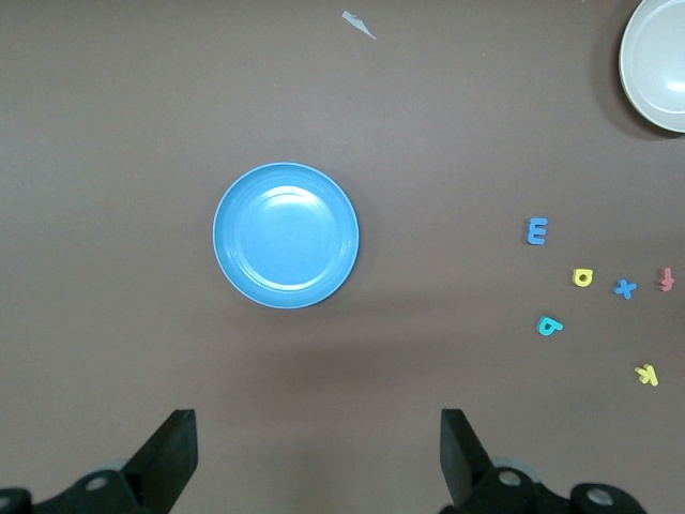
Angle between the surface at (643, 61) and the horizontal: 8 deg
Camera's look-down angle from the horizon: 83 deg
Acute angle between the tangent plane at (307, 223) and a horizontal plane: 1 deg
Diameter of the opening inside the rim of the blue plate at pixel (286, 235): 19 cm
